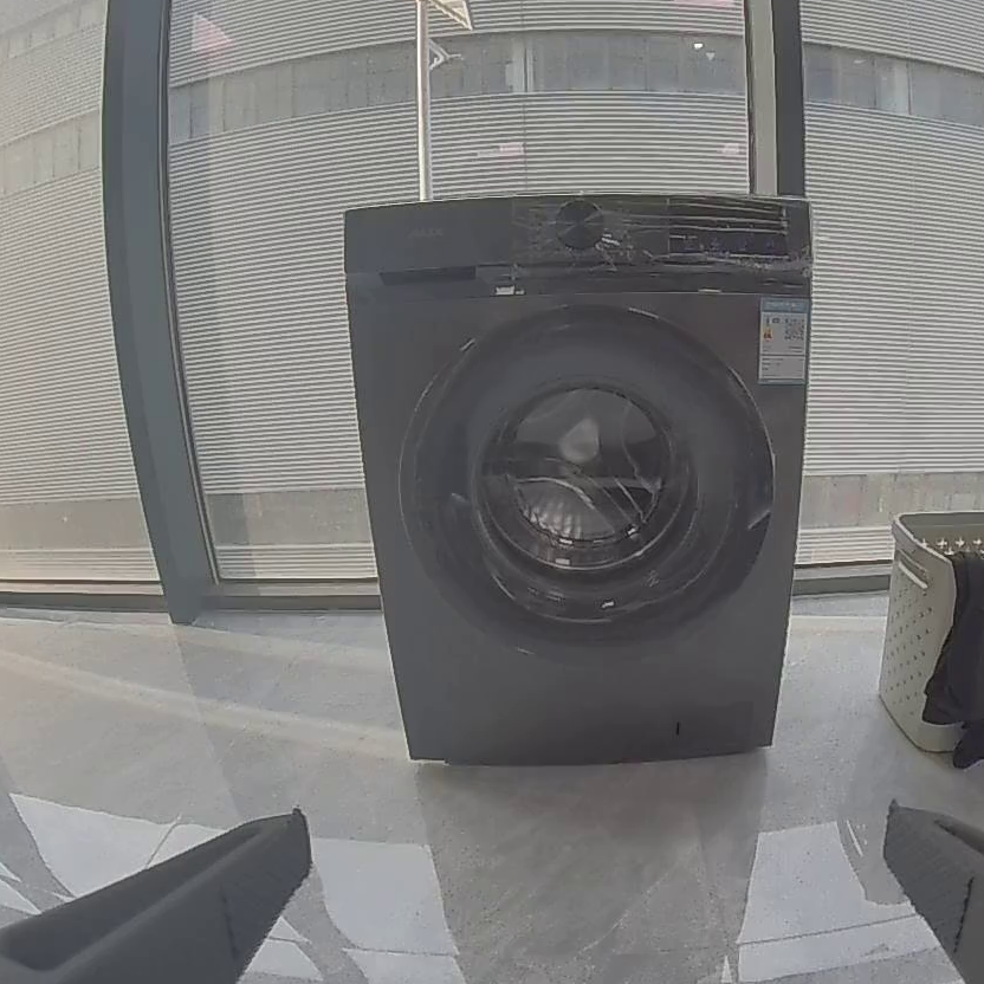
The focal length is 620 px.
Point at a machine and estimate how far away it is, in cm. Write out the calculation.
Position in the image: (580, 376)
Endpoints: (366, 483), (800, 476)
Apparent size = √((800 − 366)² + (483 − 476)²) = 434 px
Actual size ≈ 57.7 cm
Depth = focal length × actual size / apparent size = 620 × 57.7 / 434 = 82.4 cm
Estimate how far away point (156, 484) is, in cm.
130.3
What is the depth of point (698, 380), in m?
0.76
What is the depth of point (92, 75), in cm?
109.6
